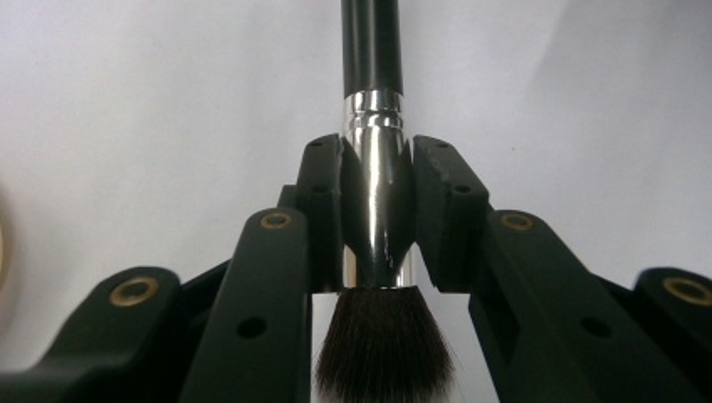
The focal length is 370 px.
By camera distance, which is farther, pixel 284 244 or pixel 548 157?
pixel 548 157

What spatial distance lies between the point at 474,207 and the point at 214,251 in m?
0.12

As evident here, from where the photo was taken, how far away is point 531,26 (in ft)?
0.55

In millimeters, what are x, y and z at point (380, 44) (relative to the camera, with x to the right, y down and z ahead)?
(6, -40, 91)

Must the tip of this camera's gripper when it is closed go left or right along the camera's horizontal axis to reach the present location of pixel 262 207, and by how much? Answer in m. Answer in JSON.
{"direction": "left", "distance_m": 0.045}

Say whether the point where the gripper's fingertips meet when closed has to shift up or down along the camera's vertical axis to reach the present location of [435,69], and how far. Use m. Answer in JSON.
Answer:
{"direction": "up", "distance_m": 0.055}

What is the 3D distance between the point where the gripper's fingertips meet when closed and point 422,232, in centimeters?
2.3

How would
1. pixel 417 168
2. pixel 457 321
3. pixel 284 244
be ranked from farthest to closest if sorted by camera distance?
pixel 457 321, pixel 417 168, pixel 284 244

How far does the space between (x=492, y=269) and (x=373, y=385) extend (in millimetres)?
37

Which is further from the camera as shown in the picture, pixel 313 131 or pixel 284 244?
pixel 313 131

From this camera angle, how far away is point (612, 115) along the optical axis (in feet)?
0.53

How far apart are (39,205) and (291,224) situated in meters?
0.15

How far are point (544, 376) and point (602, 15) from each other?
0.18 metres

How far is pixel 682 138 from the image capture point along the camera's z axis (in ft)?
0.53

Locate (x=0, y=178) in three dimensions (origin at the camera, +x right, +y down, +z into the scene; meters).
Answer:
(-0.157, -0.010, 0.160)

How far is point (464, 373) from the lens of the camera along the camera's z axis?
14.8 centimetres

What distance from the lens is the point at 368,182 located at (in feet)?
0.30

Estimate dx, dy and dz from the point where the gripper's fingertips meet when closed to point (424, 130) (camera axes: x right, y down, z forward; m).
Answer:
(0.025, -0.027, 0.054)

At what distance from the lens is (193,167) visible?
0.526ft

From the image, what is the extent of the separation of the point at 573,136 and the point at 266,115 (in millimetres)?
137

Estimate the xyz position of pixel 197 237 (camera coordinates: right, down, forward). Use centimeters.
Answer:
(-6.8, 1.5, 15.6)

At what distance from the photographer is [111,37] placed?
0.552 feet

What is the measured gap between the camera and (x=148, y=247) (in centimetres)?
15.6

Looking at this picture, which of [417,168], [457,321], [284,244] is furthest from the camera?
[457,321]

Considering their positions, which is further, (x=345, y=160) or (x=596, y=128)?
(x=596, y=128)

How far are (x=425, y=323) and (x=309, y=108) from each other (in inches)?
4.37

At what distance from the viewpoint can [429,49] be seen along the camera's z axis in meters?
0.17
